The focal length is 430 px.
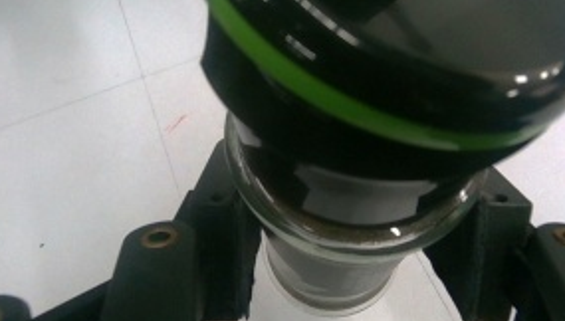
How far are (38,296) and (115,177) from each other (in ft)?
0.210

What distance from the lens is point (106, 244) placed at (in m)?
0.211

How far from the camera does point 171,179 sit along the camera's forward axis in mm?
224

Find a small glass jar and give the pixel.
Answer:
(357,230)

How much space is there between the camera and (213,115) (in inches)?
9.39

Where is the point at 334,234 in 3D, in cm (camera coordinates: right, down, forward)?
(0.8, 1.2, 7.0)

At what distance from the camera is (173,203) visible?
0.714 ft

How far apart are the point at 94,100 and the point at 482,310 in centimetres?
23.4

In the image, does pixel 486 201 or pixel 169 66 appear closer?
pixel 486 201

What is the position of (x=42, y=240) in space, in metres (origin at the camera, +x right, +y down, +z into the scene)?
(-0.117, 0.039, 0.216)

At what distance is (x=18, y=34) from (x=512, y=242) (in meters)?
0.309

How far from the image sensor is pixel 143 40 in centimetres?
26.8

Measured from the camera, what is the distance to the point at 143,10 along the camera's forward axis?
279 millimetres

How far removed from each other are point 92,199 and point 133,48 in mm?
98

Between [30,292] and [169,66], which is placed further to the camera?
[169,66]

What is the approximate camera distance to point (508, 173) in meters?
0.206

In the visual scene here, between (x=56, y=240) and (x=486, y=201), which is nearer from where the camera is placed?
(x=486, y=201)

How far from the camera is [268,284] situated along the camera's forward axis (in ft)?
0.639
